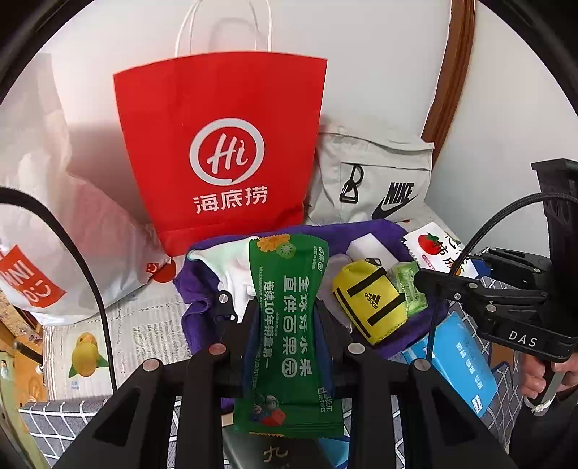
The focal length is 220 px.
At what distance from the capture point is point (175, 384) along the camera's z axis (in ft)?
0.208

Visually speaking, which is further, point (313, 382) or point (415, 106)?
point (415, 106)

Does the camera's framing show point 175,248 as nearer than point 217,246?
No

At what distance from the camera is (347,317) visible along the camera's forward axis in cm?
27.3

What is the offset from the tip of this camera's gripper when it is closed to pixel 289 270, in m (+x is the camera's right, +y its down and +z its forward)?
(0.003, -0.023, -0.002)

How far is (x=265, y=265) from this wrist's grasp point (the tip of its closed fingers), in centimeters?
2.8

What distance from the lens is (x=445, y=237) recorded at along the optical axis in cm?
15.3

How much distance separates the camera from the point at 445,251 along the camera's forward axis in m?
0.146

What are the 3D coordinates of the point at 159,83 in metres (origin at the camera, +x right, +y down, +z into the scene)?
(-0.118, -0.157, 0.138)

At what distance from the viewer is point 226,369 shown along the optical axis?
7.1 centimetres

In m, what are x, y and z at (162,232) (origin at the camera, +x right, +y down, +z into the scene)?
(-0.171, -0.026, 0.275)

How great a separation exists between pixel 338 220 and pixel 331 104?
24.3 cm

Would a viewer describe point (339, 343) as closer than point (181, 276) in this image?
Yes

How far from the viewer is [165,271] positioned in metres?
0.296

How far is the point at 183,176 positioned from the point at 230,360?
8.61 inches

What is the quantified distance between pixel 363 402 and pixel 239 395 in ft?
0.141

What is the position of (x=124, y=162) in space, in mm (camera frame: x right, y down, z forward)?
(-264, -146, 273)

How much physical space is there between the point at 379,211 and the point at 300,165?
0.589 feet

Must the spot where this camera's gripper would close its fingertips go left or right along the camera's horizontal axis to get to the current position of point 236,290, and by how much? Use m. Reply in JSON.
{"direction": "left", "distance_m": 0.054}

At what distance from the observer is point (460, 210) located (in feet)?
1.739

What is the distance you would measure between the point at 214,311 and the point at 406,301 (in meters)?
0.249

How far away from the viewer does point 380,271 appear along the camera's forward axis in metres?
0.287

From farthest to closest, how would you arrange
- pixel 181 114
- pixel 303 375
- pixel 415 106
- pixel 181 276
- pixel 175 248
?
pixel 415 106 > pixel 175 248 > pixel 181 276 > pixel 181 114 > pixel 303 375

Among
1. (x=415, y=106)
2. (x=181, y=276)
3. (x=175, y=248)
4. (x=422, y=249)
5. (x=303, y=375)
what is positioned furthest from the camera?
(x=415, y=106)

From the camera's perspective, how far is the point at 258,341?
0.107 meters

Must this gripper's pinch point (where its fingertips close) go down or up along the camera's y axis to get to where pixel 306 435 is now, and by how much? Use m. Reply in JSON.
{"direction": "down", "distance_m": 0.054}

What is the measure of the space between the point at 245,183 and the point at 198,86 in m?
0.135
